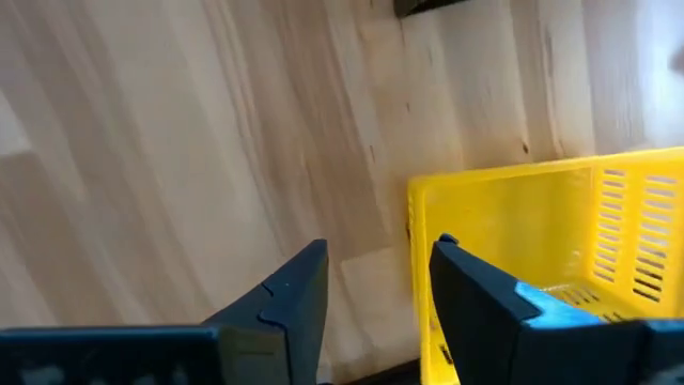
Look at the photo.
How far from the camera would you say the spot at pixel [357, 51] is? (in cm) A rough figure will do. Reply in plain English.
The depth is 19 centimeters.

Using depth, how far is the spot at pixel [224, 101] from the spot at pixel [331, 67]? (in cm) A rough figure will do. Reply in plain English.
Close to 6 centimeters.

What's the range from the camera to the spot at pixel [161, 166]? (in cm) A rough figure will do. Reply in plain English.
It's about 19 centimeters away.

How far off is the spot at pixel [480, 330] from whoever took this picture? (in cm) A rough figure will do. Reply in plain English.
7 centimeters.

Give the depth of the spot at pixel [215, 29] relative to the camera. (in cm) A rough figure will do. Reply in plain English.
Looks like 18 centimeters.

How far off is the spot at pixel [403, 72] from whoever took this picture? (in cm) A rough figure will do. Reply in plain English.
About 20 centimeters.

